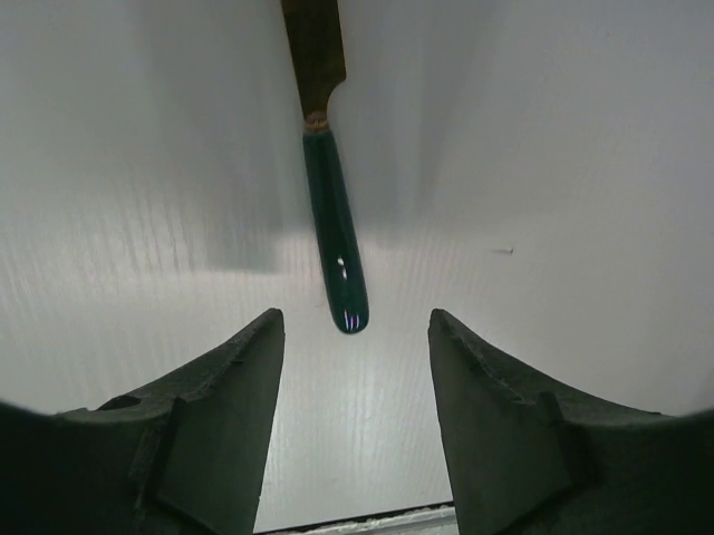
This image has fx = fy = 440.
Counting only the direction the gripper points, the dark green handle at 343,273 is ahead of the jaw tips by 2 centimeters.
